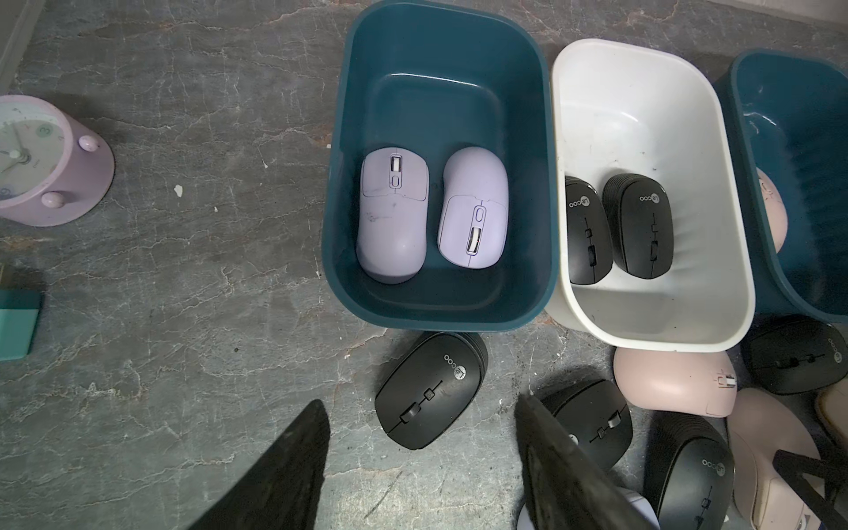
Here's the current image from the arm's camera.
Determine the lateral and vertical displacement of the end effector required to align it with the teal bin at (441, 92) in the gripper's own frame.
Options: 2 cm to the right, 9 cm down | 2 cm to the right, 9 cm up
2 cm to the right, 9 cm up
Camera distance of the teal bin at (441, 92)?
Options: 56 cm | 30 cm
30 cm
